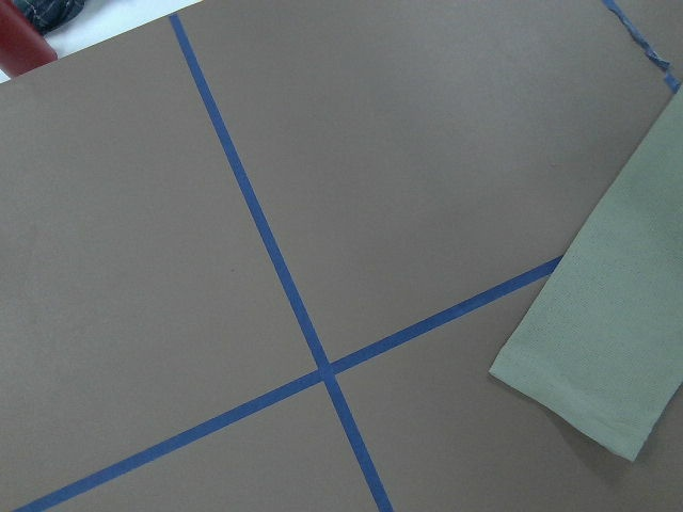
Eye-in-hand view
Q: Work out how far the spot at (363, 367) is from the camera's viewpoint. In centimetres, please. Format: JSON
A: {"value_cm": 40.0}
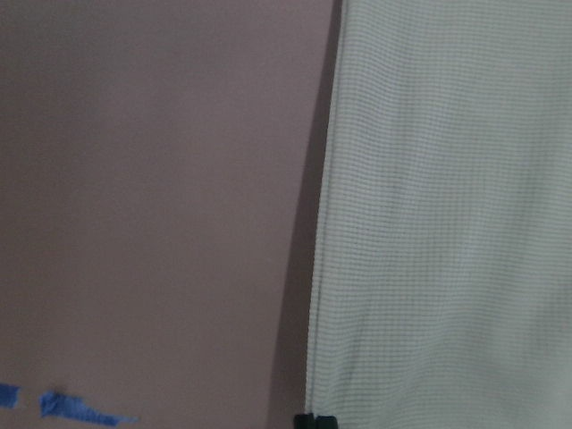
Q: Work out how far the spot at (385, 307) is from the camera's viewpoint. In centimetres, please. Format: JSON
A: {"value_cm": 17.5}
